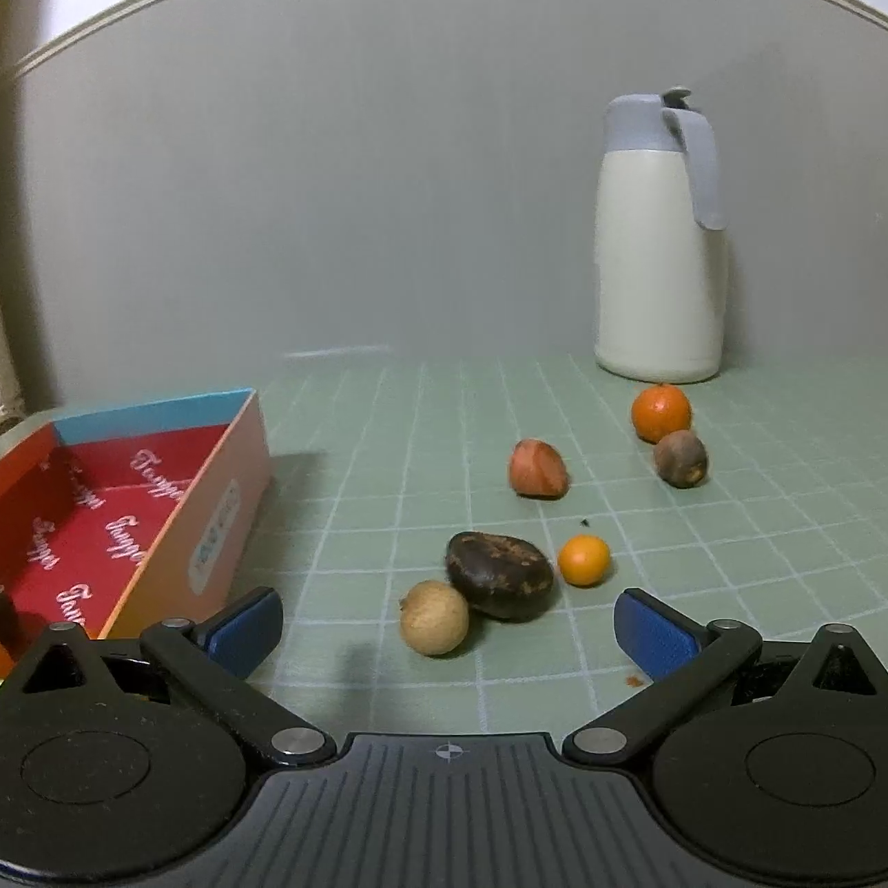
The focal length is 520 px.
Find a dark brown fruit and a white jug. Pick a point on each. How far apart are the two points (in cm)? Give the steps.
Dark brown fruit: pixel (501, 575), depth ≈ 18.1 cm
White jug: pixel (658, 211), depth ≈ 36.2 cm
Offset in the image plane ≈ 29.3 cm
Depth offset = 36.2 - 18.1 = 18.1 cm
Total distance = √(offset in the image plane² + depth offset²) = √(29.3² + 18.1²) = 34.4 cm
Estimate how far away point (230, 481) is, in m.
0.23
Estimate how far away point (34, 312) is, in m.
0.53
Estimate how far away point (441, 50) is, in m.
0.41
